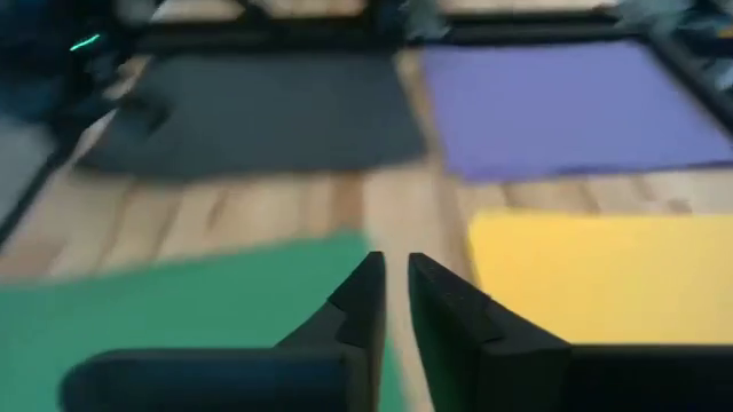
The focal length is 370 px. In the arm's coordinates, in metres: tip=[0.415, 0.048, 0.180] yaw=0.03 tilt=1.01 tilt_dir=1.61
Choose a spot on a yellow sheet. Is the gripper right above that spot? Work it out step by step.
Yellow sheet: pixel (620, 279)
Going straight down, the gripper lands at: (385, 396)
Offset right in the image ≈ 0.196 m
Offset up in the image ≈ 0.087 m
Image right, in the arm's axes = (cos(yaw), sin(yaw)) = (cos(0.03), sin(0.03)) = (1.000, 0.030)
Image up, in the arm's axes = (-sin(yaw), cos(yaw)) = (-0.030, 1.000)
Move = offset right × image right + offset up × image up = 0.196 × (1.000, 0.030) + 0.087 × (-0.030, 1.000) = (0.193, 0.093) m
Target = tip + move = (0.415, 0.048) + (0.193, 0.093) = (0.608, 0.141) m
Length of the move = √(0.193² + 0.093²) = 0.214 m
Lined up (within 0.02 m)? 0.214 ≥ 0.02, so no
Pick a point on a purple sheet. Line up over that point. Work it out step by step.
Purple sheet: pixel (548, 110)
Going straight down, the gripper lands at: (385, 396)
Offset right in the image ≈ 0.197 m
Offset up in the image ≈ 0.302 m
Image right, in the arm's axes = (cos(yaw), sin(yaw)) = (cos(0.03), sin(0.03)) = (1.000, 0.030)
Image up, in the arm's axes = (-sin(yaw), cos(yaw)) = (-0.030, 1.000)
Move = offset right × image right + offset up × image up = 0.197 × (1.000, 0.030) + 0.302 × (-0.030, 1.000) = (0.188, 0.308) m
Target = tip + move = (0.415, 0.048) + (0.188, 0.308) = (0.603, 0.356) m
Length of the move = √(0.188² + 0.308²) = 0.361 m
Lined up already (within 0.02 m)? 0.361 ≥ 0.02, so no
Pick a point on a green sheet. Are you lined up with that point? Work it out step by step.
Green sheet: pixel (199, 303)
Going straight down, the gripper lands at: (385, 396)
Offset right in the image ≈ -0.143 m
Offset up in the image ≈ 0.064 m
Image right, in the arm's axes = (cos(yaw), sin(yaw)) = (cos(0.03), sin(0.03)) = (1.000, 0.030)
Image up, in the arm's axes = (-sin(yaw), cos(yaw)) = (-0.030, 1.000)
Move = offset right × image right + offset up × image up = -0.143 × (1.000, 0.030) + 0.064 × (-0.030, 1.000) = (-0.145, 0.060) m
Target = tip + move = (0.415, 0.048) + (-0.145, 0.060) = (0.270, 0.108) m
Length of the move = √((-0.145)² + 0.060²) = 0.157 m
Lined up (within 0.02 m)? 0.157 ≥ 0.02, so no
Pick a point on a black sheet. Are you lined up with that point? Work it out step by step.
Black sheet: pixel (283, 112)
Going straight down, the gripper lands at: (385, 396)
Offset right in the image ≈ -0.108 m
Offset up in the image ≈ 0.292 m
Image right, in the arm's axes = (cos(yaw), sin(yaw)) = (cos(0.03), sin(0.03)) = (1.000, 0.030)
Image up, in the arm's axes = (-sin(yaw), cos(yaw)) = (-0.030, 1.000)
Move = offset right × image right + offset up × image up = -0.108 × (1.000, 0.030) + 0.292 × (-0.030, 1.000) = (-0.117, 0.289) m
Target = tip + move = (0.415, 0.048) + (-0.117, 0.289) = (0.298, 0.337) m
Length of the move = √((-0.117)² + 0.289²) = 0.312 m
Lined up (within 0.02 m)? 0.312 ≥ 0.02, so no
